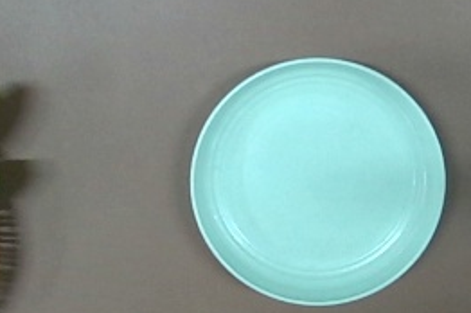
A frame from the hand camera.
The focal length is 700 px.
If the plate at x=317, y=162 must leave the photo by the nearest side, which way does it travel, left or right?
=> right
If the plate at x=317, y=162 were slid sideways to the nearer side edge of the photo, which edge would it reach, left or right?
=> right
